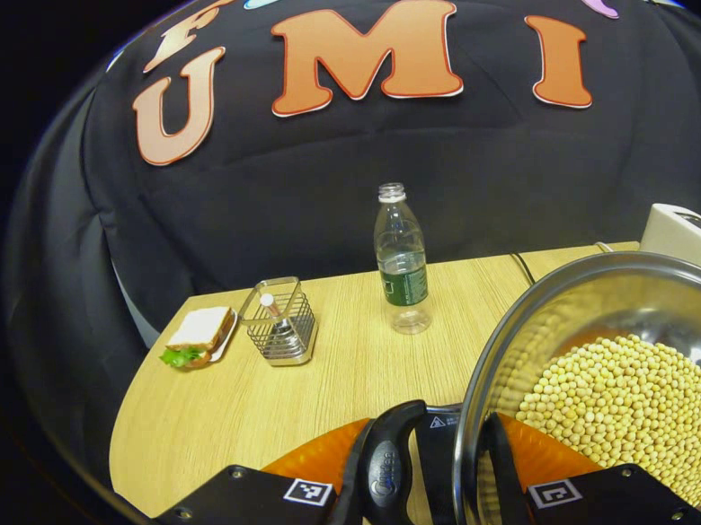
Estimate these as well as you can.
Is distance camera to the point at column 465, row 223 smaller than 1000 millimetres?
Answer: Yes.
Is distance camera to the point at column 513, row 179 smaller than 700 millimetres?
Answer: Yes.
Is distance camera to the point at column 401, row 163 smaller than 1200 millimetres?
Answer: Yes.
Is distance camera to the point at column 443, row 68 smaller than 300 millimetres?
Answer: No.
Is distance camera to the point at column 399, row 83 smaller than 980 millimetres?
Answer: Yes.
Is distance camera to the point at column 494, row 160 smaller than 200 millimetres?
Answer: No.
